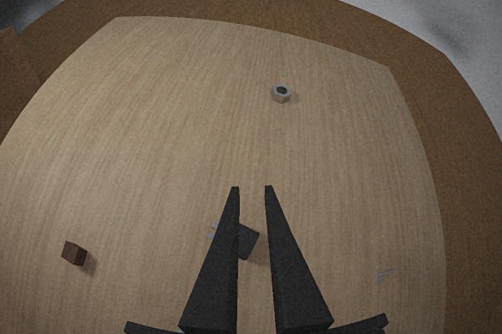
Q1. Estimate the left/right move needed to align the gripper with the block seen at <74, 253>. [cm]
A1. 24.8cm to the left to line up with the block seen at <74, 253>.

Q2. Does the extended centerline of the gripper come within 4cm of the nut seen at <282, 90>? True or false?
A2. False.

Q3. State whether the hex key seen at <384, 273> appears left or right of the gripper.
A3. Right.

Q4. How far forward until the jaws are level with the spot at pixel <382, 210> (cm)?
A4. 12.4cm.

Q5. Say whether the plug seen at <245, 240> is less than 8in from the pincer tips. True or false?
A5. True.

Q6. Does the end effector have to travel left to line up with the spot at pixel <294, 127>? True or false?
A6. False.

